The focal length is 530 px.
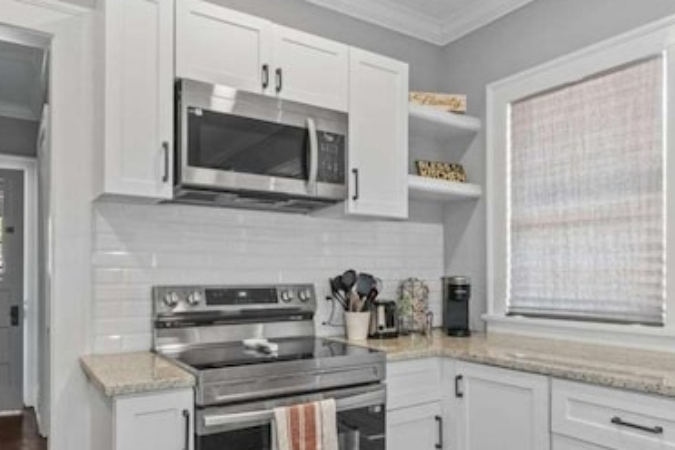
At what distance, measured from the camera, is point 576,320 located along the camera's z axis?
257cm

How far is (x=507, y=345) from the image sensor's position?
2.52 meters

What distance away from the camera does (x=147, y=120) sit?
214 cm

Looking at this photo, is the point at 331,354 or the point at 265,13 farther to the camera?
the point at 265,13

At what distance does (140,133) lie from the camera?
2.12 meters

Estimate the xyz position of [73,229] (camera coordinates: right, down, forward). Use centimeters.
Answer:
(-110, 3, 226)

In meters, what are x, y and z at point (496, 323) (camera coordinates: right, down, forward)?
(0.89, 0.56, 2.95)

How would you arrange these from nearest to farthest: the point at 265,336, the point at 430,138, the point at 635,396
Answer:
the point at 635,396, the point at 265,336, the point at 430,138

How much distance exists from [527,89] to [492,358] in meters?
1.51

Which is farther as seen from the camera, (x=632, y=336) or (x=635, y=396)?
(x=632, y=336)

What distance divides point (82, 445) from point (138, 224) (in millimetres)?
966

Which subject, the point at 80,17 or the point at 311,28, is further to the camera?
the point at 311,28

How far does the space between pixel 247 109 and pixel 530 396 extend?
5.37ft

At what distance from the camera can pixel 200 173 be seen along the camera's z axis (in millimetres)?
2157

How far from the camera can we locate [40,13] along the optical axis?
2261mm

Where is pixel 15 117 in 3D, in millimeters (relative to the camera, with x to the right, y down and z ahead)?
(-2884, -946, 4982)

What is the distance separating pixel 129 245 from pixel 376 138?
1271mm

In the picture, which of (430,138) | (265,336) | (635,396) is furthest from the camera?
(430,138)

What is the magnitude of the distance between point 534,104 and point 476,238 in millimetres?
802

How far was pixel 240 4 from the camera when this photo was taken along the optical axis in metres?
2.79

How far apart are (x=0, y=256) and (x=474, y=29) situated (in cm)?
450

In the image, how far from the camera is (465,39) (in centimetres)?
337

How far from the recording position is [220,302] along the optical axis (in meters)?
2.51
